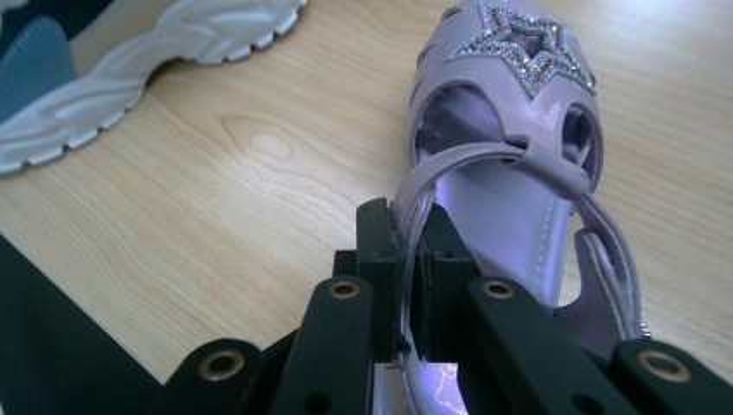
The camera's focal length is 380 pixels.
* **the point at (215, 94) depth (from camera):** 19.9 cm
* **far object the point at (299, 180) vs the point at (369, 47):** the point at (369, 47)
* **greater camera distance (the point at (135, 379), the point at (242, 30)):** the point at (242, 30)
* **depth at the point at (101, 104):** 18.6 cm
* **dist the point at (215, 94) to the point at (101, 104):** 5.5 cm
